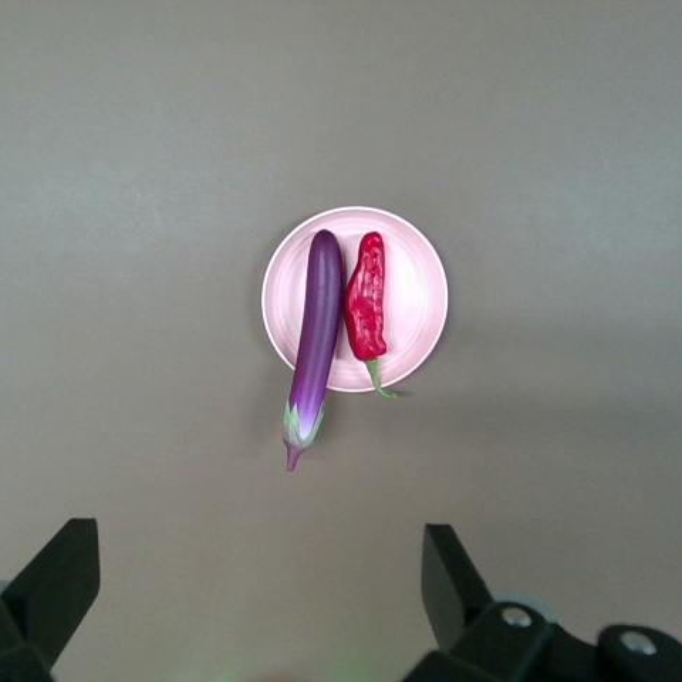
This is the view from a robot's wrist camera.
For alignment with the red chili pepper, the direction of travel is right.
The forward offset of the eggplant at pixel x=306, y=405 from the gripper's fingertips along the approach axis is 15.4 inches.
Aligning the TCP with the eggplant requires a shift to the right.
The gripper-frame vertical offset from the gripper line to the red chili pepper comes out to 3.8 inches up.
